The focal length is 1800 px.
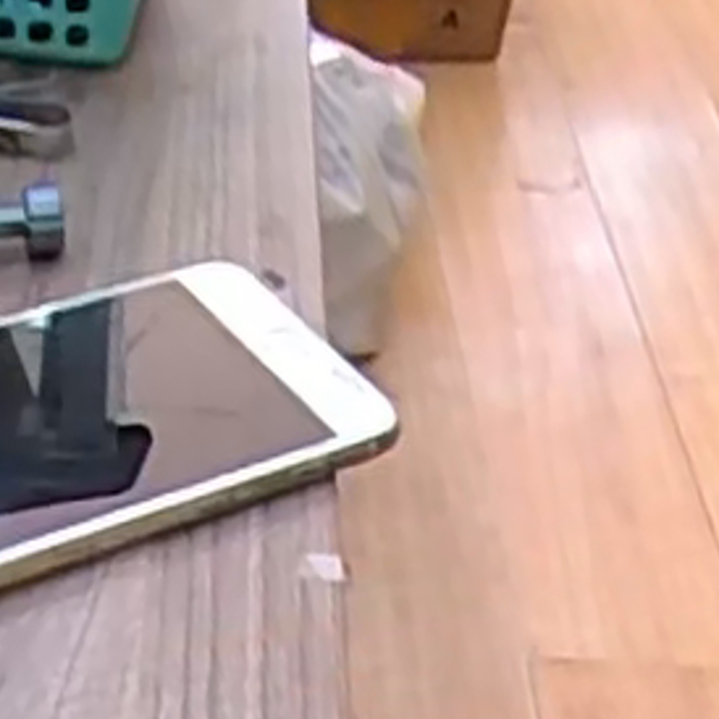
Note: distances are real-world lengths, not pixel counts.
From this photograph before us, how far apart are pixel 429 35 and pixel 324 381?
1.811 metres

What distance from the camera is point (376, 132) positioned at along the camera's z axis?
172.0 centimetres

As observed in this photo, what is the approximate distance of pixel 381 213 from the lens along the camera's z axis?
1692mm

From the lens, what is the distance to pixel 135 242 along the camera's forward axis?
463 mm

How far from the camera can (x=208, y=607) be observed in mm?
351

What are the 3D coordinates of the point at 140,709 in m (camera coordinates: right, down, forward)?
(-0.040, 0.065, 0.326)

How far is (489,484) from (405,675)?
0.368 m

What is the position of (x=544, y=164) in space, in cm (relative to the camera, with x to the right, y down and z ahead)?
(21.3, -22.6, 213.3)

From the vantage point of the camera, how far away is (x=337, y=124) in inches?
66.23

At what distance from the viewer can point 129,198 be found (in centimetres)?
47.2

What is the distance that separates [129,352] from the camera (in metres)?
0.420

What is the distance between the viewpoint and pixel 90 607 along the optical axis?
1.136ft

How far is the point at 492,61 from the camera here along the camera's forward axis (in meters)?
2.220

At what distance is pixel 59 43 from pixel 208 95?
0.160 feet

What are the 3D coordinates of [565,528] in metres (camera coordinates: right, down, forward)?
(0.169, 0.140, 1.504)

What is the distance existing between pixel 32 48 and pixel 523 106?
6.201 feet
